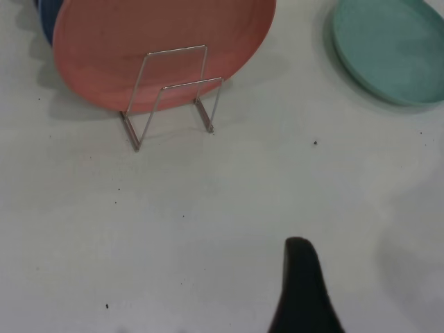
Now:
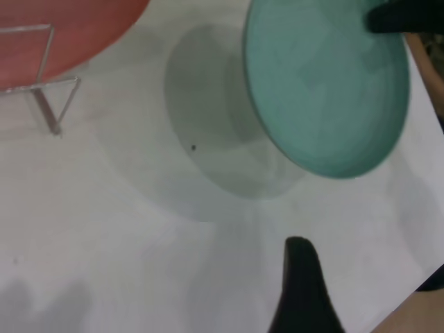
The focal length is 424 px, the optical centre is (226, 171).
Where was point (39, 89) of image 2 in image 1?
[199, 101]
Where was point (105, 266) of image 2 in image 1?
[245, 227]
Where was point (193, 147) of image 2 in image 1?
[315, 142]
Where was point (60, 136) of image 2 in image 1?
[213, 133]
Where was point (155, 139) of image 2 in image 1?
[283, 137]
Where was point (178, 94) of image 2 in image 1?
[302, 102]
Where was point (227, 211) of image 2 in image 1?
[349, 197]
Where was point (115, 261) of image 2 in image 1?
[252, 225]
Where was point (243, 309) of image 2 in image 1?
[366, 281]
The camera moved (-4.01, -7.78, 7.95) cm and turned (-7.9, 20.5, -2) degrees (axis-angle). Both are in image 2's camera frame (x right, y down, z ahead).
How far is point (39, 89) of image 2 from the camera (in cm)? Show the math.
Same point in image 1: (199, 101)
Lens distortion: small
With the camera's turn undone = (199, 101) rotated by (7.9, -20.5, 2) degrees = (36, 25)
Shift in y = 25 - 89 = -64 px
Pixels from centre = 25 - 171 = -146 px
Depth = (focal length * move down - pixels from centre * move ahead) / shift = (424 * (-7.78) - (-146) * 7.95) / (-64) = (-3298.72 - (-1160.7)) / (-64) = -2138.02 / (-64) = 33.4 cm
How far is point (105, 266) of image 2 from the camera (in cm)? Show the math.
Same point in image 1: (245, 227)
Lens distortion: small
With the camera's turn undone = (245, 227) rotated by (7.9, -20.5, 2) degrees = (88, 167)
Shift in y = 167 - 266 = -99 px
Pixels from centre = 167 - 171 = -4 px
Depth = (focal length * move down - pixels from centre * move ahead) / shift = (424 * (-7.78) - (-4) * 7.95) / (-99) = (-3298.72 - (-31.8)) / (-99) = -3266.92 / (-99) = 33.0 cm
